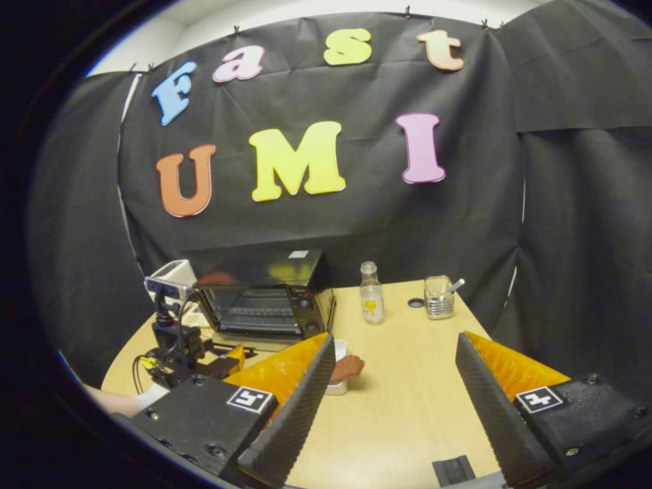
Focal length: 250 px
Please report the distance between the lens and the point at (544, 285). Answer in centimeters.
It's 64.5 centimeters away.

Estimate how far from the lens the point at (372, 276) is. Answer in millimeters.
Roughly 595 millimeters from the viewpoint.

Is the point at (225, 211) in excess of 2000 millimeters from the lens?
No.

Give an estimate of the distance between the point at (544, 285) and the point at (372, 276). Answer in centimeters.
Roughly 70.2 centimeters.

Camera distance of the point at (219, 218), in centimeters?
Depth: 93.8 centimeters.

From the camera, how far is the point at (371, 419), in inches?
I'd say 13.0 inches.

